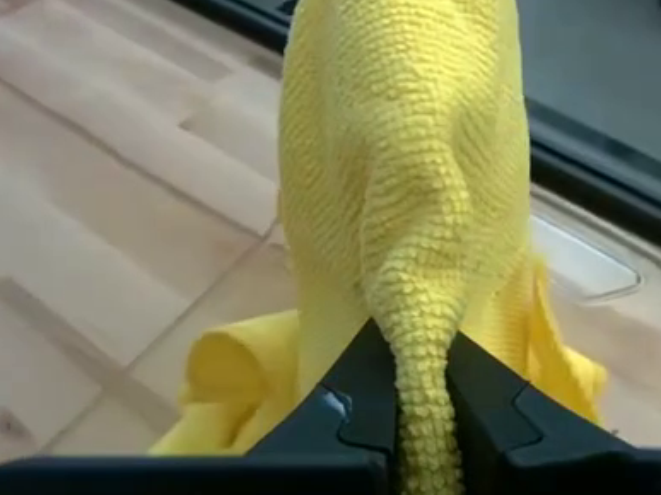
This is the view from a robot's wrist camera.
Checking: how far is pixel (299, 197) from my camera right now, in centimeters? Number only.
12.5
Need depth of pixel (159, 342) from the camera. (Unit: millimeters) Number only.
275
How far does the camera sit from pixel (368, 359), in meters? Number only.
0.082
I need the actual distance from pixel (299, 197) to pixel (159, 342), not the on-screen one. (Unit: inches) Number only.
7.0
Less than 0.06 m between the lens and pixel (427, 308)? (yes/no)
no
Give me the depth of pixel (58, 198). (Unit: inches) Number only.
12.9
